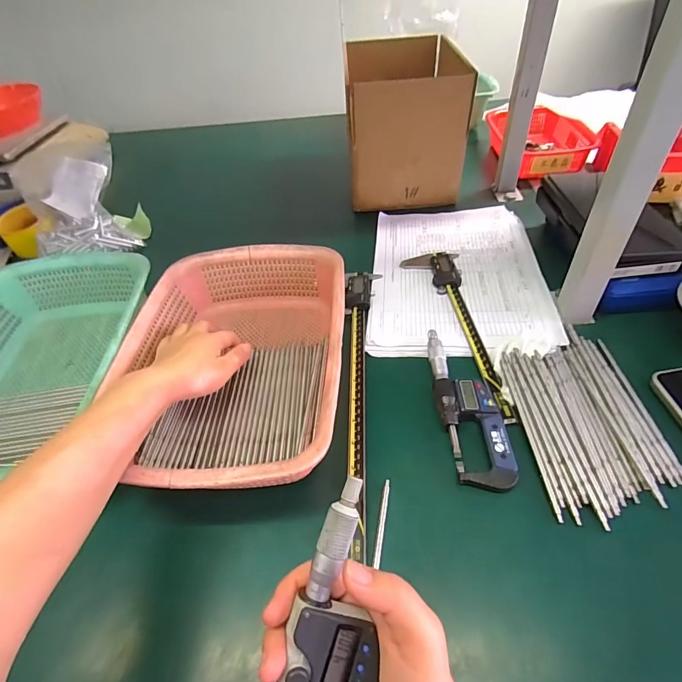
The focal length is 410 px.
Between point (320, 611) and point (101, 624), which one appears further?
point (101, 624)

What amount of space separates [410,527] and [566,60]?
1.057 meters

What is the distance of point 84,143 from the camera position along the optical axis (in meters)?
0.858

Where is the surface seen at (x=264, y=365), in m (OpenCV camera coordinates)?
(-0.086, 0.028, 0.460)

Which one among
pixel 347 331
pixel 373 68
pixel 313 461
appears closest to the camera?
pixel 313 461

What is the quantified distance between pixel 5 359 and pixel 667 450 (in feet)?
2.361

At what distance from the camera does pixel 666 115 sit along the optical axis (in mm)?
309

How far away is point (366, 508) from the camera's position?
0.351 meters

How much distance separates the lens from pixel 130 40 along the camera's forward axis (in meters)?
1.424

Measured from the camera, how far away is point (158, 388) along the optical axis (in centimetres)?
33.2

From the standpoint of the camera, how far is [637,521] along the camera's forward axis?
32.0 centimetres

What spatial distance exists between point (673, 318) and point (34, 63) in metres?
1.919

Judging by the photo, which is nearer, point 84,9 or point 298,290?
point 298,290

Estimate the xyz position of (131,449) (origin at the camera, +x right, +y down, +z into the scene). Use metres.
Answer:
(-0.152, 0.079, 0.297)

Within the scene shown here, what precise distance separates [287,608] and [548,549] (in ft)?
0.698

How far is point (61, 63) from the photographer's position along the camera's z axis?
142.2cm

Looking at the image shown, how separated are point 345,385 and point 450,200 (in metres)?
0.400

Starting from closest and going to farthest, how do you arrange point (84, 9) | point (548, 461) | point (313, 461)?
point (313, 461), point (548, 461), point (84, 9)

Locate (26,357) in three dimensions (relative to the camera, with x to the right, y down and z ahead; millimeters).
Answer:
(-390, 21, 508)

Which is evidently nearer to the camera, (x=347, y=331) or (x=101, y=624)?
(x=101, y=624)

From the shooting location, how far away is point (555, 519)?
33.2 centimetres

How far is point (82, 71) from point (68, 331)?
56.25 inches

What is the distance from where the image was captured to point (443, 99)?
0.551 m
